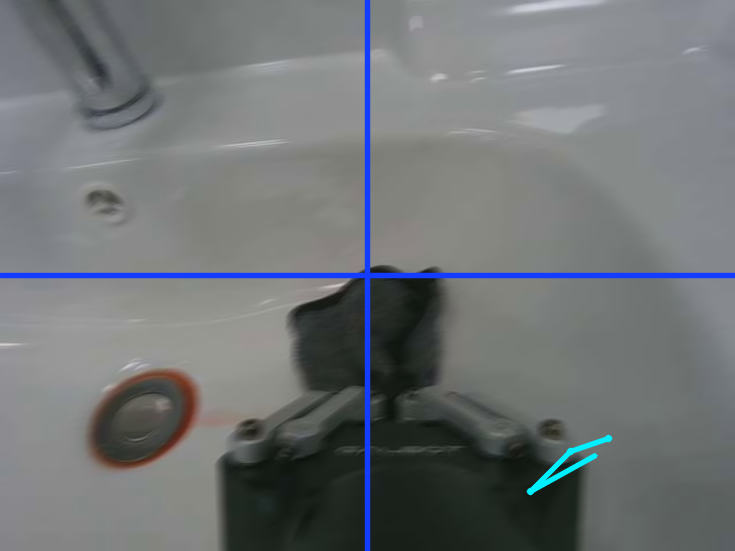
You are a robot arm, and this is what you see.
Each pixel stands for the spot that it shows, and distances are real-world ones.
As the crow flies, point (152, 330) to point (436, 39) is 270 millimetres.
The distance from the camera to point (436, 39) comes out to 286 millimetres.
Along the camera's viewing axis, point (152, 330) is 309 millimetres out.
